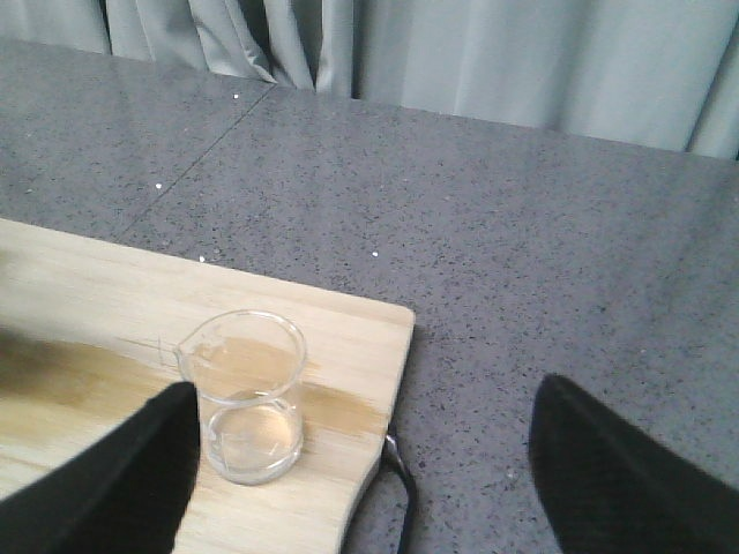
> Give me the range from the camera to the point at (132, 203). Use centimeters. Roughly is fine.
43 cm
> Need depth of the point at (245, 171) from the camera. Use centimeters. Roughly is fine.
48 cm
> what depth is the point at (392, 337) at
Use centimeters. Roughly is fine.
32 cm
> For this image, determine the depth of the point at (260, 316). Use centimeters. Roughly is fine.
24 cm
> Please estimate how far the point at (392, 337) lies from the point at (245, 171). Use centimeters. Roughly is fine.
23 cm
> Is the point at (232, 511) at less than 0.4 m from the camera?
Yes
